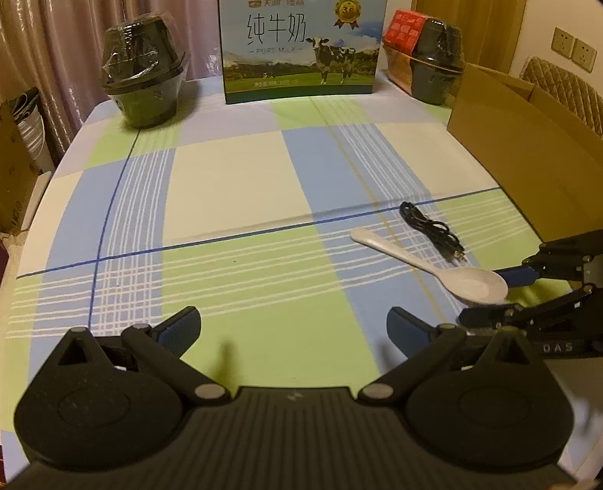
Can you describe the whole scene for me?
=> A table with a blue, green and cream checked cloth has a spoon and a coiled black cable on it, with a milk box and two dark-lidded containers at the far end. A cardboard box stands on the right, near another black robot gripper. A black gripper with two fingers is in the foreground, and a shiny curtain hangs at the back left.
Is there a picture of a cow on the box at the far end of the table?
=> Yes, there is.
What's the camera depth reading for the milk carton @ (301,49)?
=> From where the picture was taken, the milk carton @ (301,49) is about 365 mm away.
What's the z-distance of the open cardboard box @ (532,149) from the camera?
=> Along the camera's viewing axis, the open cardboard box @ (532,149) is 247 mm out.
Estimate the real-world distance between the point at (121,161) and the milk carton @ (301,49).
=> Measured point to point, the point at (121,161) and the milk carton @ (301,49) are 304 mm apart.
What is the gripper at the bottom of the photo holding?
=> The gripper at the bottom is open and isn't holding anything.
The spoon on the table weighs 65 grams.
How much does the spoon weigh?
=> 65 grams
